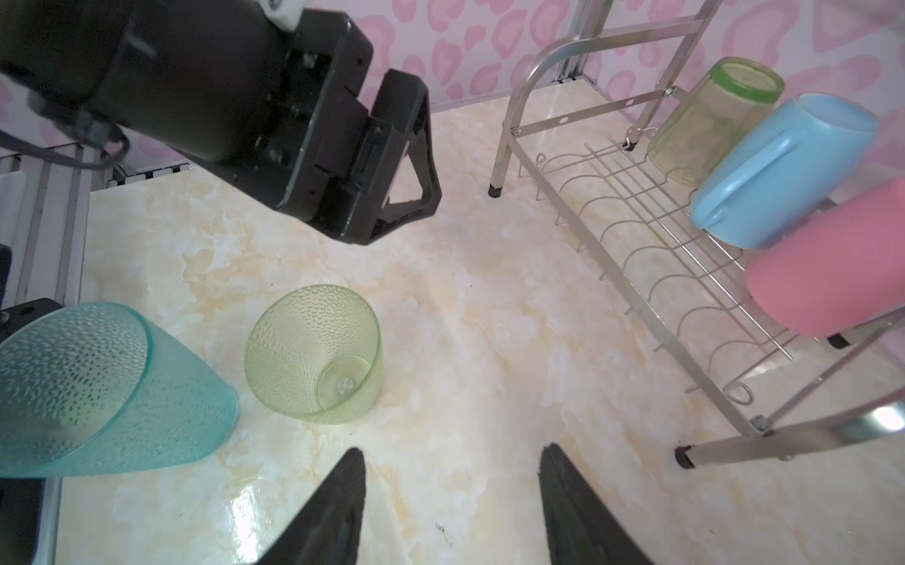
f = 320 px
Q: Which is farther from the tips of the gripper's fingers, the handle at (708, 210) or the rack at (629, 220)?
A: rack
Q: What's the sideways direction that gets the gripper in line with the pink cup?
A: right
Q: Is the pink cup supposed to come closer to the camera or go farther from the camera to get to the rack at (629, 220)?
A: farther
